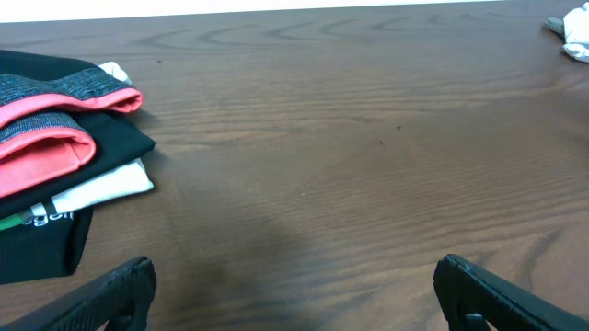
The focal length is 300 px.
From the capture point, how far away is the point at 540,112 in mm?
399

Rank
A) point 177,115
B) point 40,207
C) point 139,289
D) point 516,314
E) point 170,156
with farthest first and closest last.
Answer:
point 177,115 → point 170,156 → point 40,207 → point 139,289 → point 516,314

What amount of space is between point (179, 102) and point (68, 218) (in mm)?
182

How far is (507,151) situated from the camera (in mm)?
340

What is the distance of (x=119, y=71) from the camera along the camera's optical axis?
327 mm

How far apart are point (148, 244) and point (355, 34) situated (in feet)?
1.529

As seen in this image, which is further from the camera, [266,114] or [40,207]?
[266,114]

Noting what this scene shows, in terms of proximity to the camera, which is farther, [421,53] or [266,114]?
[421,53]

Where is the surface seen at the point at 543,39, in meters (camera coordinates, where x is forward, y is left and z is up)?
(0.572, -0.478, 0.245)

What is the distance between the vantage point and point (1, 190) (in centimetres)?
16.6

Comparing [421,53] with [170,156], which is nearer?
[170,156]

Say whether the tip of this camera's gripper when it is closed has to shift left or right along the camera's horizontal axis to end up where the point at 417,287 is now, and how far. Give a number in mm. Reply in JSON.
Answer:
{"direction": "right", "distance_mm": 93}

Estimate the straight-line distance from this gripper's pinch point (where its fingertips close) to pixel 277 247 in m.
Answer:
0.148

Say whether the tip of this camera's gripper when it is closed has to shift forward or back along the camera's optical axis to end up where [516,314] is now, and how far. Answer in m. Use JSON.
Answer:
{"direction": "back", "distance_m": 0.032}

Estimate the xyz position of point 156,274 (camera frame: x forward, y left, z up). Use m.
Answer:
(0.217, 0.102, -0.080)

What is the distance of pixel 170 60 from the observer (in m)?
0.420

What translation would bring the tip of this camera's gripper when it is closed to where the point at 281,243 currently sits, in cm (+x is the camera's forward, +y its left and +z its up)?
(14.7, 1.1, -2.9)

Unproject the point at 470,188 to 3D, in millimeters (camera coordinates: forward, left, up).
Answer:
(297, -174, -23)

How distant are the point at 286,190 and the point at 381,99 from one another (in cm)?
19.8

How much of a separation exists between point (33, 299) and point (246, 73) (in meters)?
0.322

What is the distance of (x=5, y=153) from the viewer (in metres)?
0.169

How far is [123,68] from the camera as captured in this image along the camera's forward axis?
398 mm

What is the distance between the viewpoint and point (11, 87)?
190 millimetres

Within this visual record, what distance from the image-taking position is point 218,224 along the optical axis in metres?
0.249

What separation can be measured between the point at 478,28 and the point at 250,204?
59.3 centimetres

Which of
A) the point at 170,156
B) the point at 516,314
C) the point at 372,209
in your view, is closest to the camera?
the point at 516,314

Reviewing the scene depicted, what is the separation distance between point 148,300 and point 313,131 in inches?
10.53
